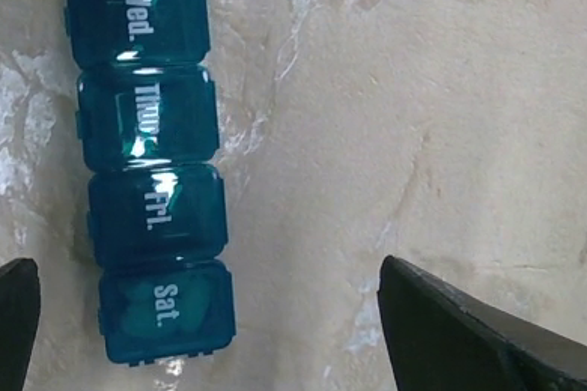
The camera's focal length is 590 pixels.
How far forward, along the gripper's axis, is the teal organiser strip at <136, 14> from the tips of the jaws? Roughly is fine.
6 cm

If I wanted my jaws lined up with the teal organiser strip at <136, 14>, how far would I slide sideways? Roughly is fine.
2 cm to the left

